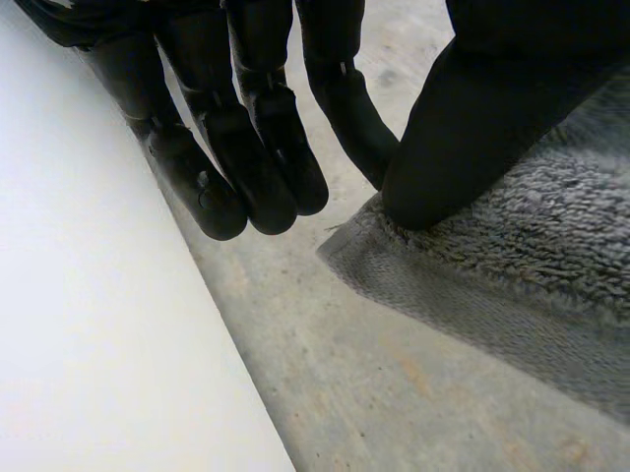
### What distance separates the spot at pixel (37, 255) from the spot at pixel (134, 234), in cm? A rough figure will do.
About 23 centimeters.

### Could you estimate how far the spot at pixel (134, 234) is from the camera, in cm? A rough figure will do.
About 62 centimeters.

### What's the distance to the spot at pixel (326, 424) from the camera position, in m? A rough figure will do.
About 0.57 meters.

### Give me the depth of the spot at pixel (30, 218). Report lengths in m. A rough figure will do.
About 0.43 meters.

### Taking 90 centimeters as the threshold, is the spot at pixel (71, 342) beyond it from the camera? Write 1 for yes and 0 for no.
0

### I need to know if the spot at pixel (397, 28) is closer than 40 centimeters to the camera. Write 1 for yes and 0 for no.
0

